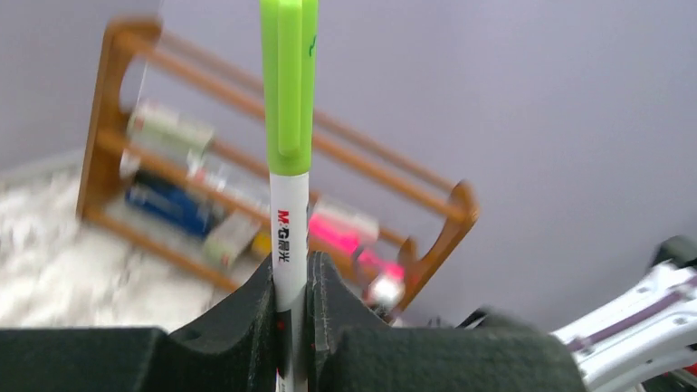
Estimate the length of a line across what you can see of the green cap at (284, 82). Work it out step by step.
Actual size ≈ 1.1 cm
Opposite edges: (263, 82), (314, 82)
Size in the image = 314 - 263 = 51 px
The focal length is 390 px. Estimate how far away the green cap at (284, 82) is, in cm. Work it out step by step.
Distance = focal length * actual size / size in the image = 390 * 1.1 / 51 = 8.4 cm
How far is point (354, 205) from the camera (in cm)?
75.6
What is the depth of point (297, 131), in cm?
9.1
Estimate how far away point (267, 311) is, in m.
0.09
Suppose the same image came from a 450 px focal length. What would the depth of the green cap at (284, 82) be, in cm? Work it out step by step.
Distance = focal length * actual size / size in the image = 450 * 1.1 / 51 = 9.7 cm
